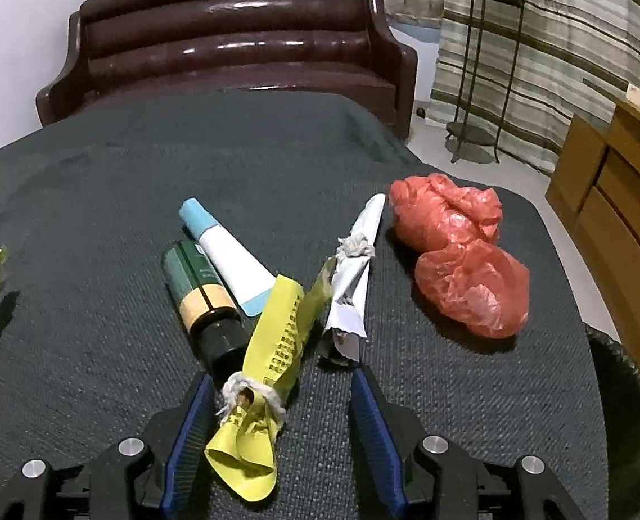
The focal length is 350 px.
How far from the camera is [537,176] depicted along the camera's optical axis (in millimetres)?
1635

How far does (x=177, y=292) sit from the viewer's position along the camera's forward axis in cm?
13.8

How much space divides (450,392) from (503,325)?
1.47 inches

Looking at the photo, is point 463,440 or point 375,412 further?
point 463,440

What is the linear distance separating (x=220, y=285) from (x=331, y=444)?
7.9 cm

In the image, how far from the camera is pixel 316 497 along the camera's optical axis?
0.10m

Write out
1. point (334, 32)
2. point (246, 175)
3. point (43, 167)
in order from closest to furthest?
point (246, 175) < point (43, 167) < point (334, 32)

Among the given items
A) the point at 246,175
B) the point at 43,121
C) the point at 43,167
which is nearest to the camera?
the point at 246,175

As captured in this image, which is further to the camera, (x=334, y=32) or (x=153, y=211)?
(x=334, y=32)

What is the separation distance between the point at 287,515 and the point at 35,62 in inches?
89.32

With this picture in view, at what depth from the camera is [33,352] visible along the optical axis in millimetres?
124

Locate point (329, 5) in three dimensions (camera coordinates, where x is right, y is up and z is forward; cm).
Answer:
(10.0, 147.6, 159.7)

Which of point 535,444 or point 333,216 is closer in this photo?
point 535,444

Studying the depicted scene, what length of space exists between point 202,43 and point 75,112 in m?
0.79

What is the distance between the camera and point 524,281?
0.14m

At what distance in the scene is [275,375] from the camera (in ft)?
0.36

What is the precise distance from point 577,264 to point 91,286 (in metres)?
1.52

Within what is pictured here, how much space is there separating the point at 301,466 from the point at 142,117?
0.45m

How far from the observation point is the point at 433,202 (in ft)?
0.53

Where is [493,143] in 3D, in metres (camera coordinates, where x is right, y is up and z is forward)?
(0.950, 0.649, 1.633)

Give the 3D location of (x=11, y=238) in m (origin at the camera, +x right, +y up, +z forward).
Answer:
(-0.240, 0.025, 0.190)

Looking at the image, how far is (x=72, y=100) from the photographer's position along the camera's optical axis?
1.29 metres

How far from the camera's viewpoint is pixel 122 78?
1.50 m
